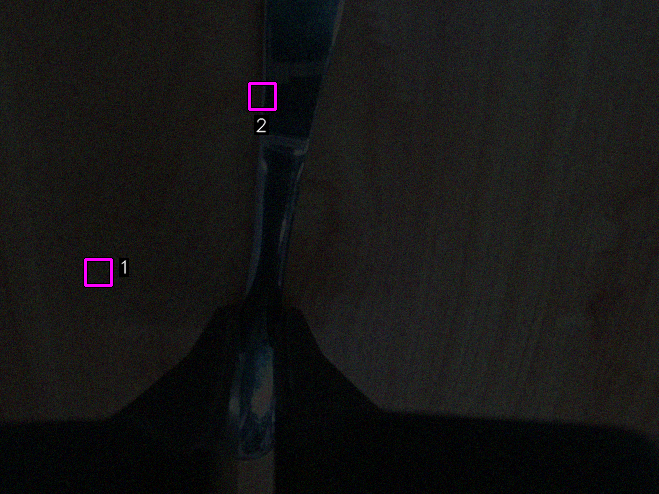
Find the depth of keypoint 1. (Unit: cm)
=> 14.0 cm
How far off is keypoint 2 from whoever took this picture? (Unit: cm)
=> 12.3 cm
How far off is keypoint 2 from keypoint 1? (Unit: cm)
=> 6.3 cm
